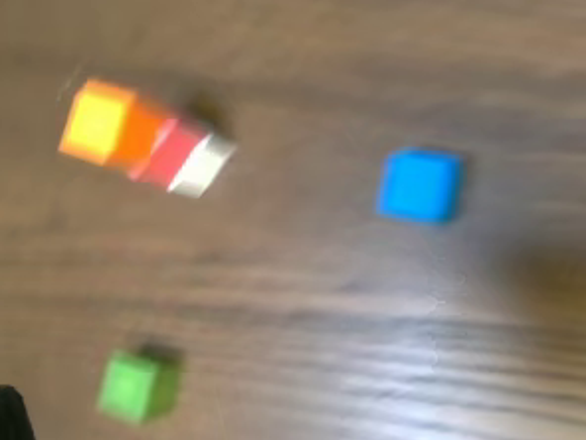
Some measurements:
**If this photo were placed immediately to the left of another photo, would the green cube at (139, 377) be closer to the join than to this photo's outer edge?**
no

**If a tool sweeps the blue cube at (422, 171) leftward in the camera image, does the blue cube at (422, 171) get closer to the green cube at (139, 377)?**
yes

**If a waterline drawn on the image rose steadily from its bottom edge, which of the green cube at (139, 377) or the blue cube at (422, 171) would it reach first?**
the green cube

**Suppose the gripper picks items starting from the bottom of the frame and working up. Which of the green cube at (139, 377) or the blue cube at (422, 171) does it pick first?**
the green cube

